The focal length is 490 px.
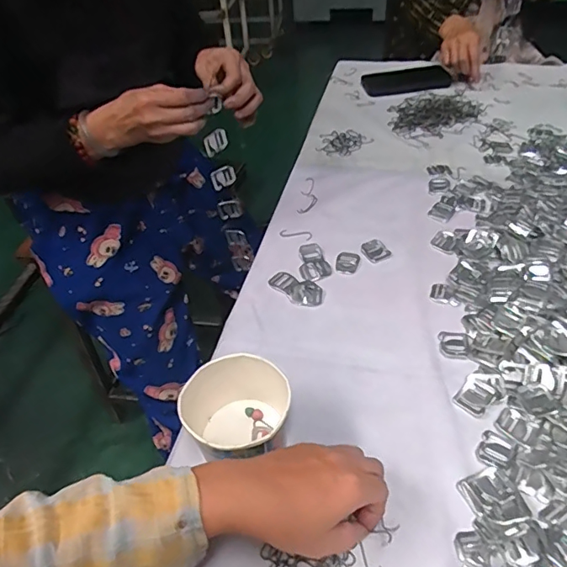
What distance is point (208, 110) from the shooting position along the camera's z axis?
60.5 centimetres

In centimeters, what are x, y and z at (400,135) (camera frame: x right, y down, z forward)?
(20.2, -25.6, 85.3)

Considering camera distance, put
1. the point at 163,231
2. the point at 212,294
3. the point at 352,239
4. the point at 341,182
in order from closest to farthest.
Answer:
the point at 352,239 < the point at 341,182 < the point at 163,231 < the point at 212,294

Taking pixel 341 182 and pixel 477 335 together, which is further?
pixel 341 182

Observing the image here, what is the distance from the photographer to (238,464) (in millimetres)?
358

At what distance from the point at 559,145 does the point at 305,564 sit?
2.327ft

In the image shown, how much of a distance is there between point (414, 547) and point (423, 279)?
30.9cm

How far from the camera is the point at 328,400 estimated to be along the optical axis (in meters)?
0.493

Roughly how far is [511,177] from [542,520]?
1.661ft

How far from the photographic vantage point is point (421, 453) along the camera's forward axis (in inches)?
17.66

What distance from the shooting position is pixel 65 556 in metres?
0.302

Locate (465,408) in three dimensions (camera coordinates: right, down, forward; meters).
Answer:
(0.176, 0.120, 0.474)

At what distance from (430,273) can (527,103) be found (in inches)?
20.15

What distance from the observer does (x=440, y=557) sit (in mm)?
385

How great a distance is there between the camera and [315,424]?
0.468m

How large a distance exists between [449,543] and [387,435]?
0.102 m

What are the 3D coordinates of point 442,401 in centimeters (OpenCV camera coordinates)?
(15.7, 11.6, 48.5)

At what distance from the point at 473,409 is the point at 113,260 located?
574 mm

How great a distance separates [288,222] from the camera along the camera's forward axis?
694 mm

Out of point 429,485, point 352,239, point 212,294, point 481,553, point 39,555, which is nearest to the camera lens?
point 39,555

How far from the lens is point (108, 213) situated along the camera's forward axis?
30.69 inches

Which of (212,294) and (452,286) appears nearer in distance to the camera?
(452,286)

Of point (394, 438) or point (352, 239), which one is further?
point (352, 239)
